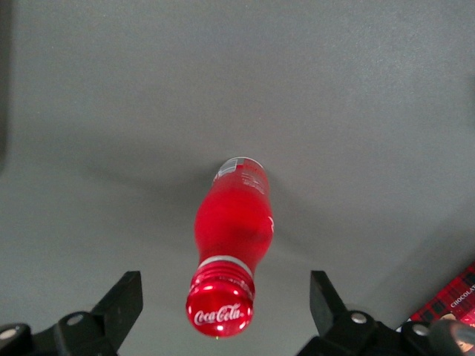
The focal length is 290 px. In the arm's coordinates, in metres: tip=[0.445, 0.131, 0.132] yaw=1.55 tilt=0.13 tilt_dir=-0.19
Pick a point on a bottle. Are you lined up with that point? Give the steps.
Bottle: pixel (233, 222)
Spot straight below the gripper: (223, 276)
Error right in the image ~ 0.005 m
Error up in the image ~ 0.024 m
Image right, in the arm's axes = (cos(yaw), sin(yaw)) = (cos(1.55), sin(1.55)) = (0.021, 1.000)
Image up, in the arm's axes = (-sin(yaw), cos(yaw)) = (-1.000, 0.021)
Move = error right * image right + error up * image up = 0.005 * (0.021, 1.000) + 0.024 * (-1.000, 0.021) = (-0.024, 0.006) m
New position = tip + move = (0.445, 0.131) + (-0.024, 0.006) = (0.421, 0.137) m
Length of the move = sqrt((-0.024)**2 + 0.006**2) = 0.025 m
Lined up (within 0.02 m)? 0.025 >= 0.02, so no
